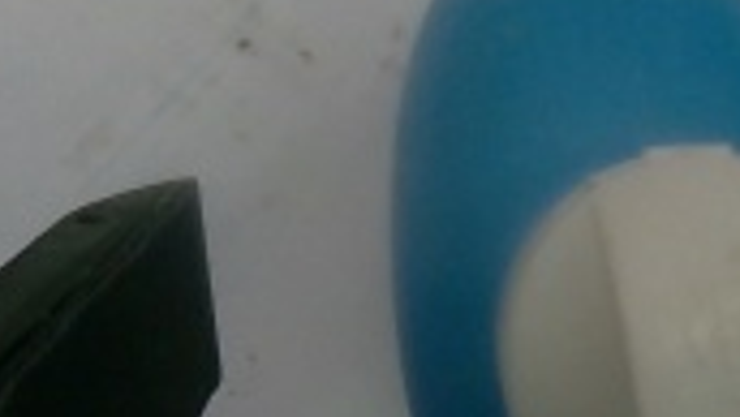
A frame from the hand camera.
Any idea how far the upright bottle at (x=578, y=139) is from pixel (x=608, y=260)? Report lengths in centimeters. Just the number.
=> 1.7
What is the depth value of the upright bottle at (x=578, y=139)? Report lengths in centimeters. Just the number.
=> 8.2
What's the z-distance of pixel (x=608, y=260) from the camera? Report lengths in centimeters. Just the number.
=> 6.8
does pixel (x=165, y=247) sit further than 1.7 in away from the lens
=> Yes.
